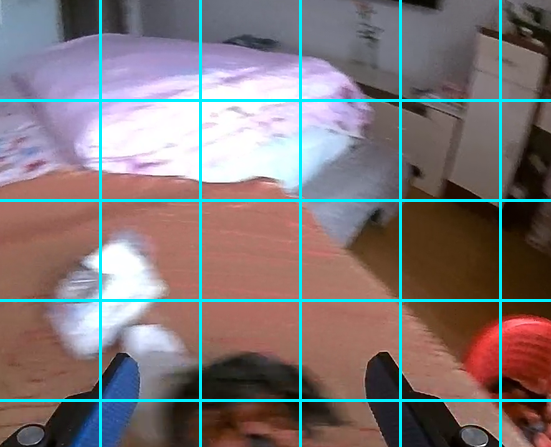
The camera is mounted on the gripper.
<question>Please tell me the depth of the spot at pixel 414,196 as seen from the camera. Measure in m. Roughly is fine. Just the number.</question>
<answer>1.6</answer>
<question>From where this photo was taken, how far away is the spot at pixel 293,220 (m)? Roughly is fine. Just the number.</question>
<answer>0.4</answer>
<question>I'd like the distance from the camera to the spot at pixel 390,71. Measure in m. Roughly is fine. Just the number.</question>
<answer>1.9</answer>
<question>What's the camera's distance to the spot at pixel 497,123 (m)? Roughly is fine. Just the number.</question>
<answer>1.3</answer>
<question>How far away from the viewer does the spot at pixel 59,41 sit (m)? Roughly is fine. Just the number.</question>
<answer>2.8</answer>
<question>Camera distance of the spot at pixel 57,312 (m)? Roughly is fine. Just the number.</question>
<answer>0.2</answer>
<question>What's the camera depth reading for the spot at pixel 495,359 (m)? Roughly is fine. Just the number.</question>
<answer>0.3</answer>
